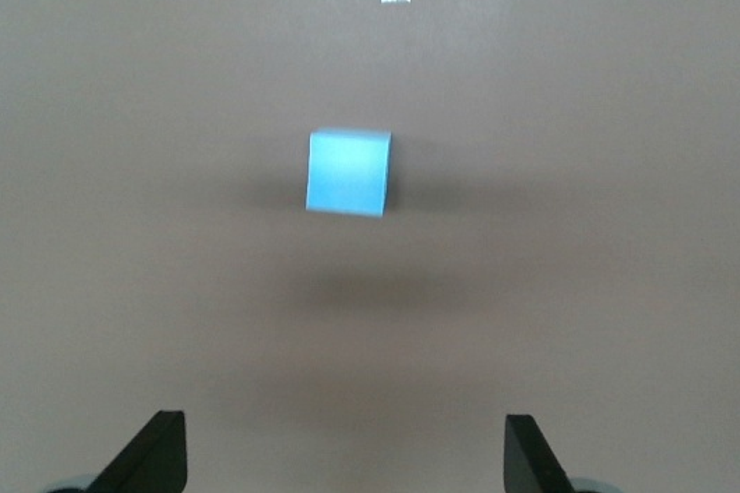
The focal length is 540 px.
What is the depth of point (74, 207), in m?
0.493
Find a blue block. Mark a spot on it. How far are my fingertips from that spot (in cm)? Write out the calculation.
Where the fingertips would meet: pixel (347, 424), depth ≈ 16.4 cm
Blue block: pixel (346, 158), depth ≈ 42.8 cm
Forward = object depth − fingertip depth = 42.8 − 16.4 = 26.4 cm
Right of the fingertips ≈ -1.7 cm
Down from the fingertips ≈ -11.1 cm
Distance = √(forward² + right² + down²) = √(26.4² + (-1.7)² + (-11.1)²) = 28.7 cm
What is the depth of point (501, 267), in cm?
49.5
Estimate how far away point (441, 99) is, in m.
0.458
